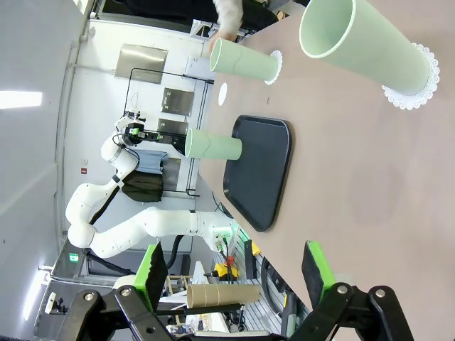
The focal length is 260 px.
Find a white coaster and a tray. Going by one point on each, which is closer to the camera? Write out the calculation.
White coaster: pixel (402, 101), depth ≈ 27.8 cm
Tray: pixel (253, 181), depth ≈ 67.3 cm
Depths: 27.8 < 67.3
Closer to the camera: white coaster
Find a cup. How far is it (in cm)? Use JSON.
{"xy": [381, 46], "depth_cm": 19.2}
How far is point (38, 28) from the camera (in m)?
1.869
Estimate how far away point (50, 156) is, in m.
3.224
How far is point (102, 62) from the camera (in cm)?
353.9
